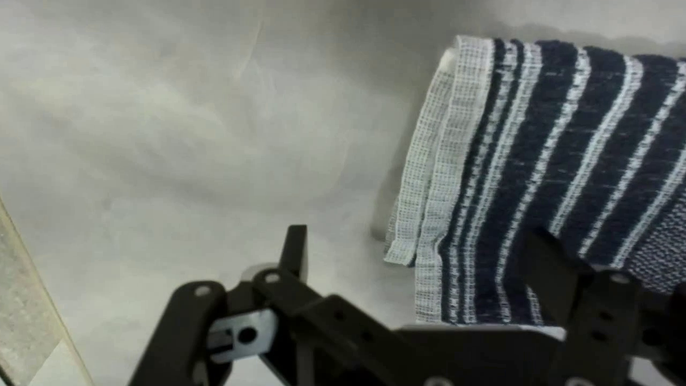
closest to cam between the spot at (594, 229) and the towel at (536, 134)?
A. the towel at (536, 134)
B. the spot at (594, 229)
A
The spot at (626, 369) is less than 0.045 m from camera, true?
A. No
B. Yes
A
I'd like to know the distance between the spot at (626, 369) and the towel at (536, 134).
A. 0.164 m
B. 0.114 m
B
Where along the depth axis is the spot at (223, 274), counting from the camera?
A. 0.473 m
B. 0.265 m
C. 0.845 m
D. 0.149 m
B
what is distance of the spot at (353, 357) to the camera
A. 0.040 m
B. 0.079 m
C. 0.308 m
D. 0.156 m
B
